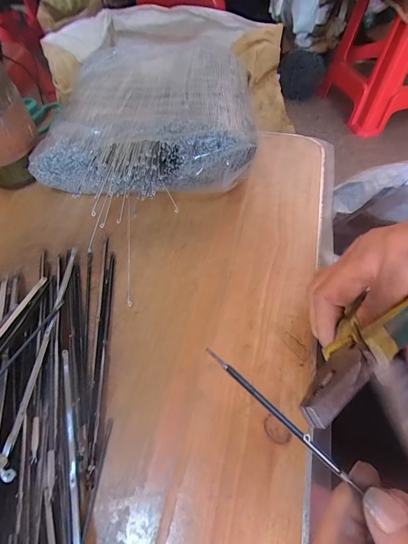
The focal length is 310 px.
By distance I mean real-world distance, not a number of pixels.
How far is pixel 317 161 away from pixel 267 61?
0.18 meters

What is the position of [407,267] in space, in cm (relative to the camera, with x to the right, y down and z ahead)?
(11.0, -0.2, 16.7)

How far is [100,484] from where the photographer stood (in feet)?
0.68

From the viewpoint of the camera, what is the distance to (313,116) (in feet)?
4.45

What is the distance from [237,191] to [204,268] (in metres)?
0.10

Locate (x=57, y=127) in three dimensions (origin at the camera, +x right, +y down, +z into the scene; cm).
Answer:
(-14.1, -13.9, 29.6)

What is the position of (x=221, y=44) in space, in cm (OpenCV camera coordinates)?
(2.5, -33.1, 44.9)

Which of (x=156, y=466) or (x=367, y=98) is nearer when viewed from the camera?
(x=156, y=466)

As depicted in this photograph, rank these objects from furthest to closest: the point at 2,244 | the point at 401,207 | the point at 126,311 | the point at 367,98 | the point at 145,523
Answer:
the point at 367,98 → the point at 401,207 → the point at 2,244 → the point at 126,311 → the point at 145,523

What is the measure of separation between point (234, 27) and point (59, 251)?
398 mm

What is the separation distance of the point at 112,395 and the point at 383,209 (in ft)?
2.20

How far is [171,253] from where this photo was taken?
11.90 inches

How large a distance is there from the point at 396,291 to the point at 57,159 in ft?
1.00

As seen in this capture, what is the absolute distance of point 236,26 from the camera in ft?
1.43

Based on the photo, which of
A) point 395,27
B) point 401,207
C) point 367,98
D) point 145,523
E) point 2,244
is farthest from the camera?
point 367,98

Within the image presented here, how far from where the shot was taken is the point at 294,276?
285 millimetres

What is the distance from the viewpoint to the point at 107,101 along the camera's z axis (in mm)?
334

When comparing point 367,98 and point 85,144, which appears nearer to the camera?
point 85,144

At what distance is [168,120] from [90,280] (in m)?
0.17

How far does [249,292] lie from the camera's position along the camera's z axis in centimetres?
28.0

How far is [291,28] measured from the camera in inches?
64.35

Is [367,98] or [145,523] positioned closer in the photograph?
[145,523]

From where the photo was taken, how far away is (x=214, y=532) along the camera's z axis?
0.19 metres
